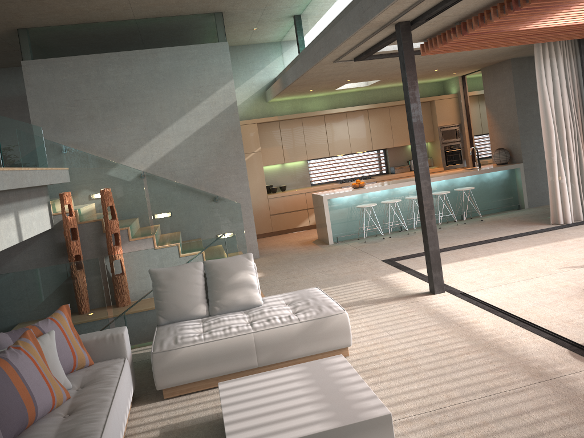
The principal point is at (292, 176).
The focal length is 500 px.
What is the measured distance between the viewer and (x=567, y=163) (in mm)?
8030

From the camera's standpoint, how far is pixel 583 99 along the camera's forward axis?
8.08 meters

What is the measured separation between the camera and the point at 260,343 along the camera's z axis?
3.96 metres

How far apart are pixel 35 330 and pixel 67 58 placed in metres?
5.85

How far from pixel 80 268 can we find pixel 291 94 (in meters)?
6.57

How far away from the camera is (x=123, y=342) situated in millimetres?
3812

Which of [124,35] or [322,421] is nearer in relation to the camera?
[322,421]

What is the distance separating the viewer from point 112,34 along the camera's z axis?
829cm

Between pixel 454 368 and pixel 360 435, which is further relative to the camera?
pixel 454 368

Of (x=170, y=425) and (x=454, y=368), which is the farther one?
(x=454, y=368)

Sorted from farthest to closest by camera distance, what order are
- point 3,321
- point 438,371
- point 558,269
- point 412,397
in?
point 558,269
point 3,321
point 438,371
point 412,397

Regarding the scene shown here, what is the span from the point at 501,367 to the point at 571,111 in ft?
19.2

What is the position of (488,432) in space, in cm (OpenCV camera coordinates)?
(112, 146, 288)

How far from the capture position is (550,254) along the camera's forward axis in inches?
255

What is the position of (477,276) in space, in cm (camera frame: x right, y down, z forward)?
(220, 118, 596)

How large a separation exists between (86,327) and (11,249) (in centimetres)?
247

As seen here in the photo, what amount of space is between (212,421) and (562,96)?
7.29 m

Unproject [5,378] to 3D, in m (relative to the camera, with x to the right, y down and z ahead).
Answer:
(-1.58, 1.11, 2.78)

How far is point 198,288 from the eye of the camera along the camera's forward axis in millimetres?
4533

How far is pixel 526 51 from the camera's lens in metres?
9.11

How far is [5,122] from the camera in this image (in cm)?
528

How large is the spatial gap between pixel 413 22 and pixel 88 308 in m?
4.44

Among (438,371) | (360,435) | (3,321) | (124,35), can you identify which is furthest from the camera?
(124,35)
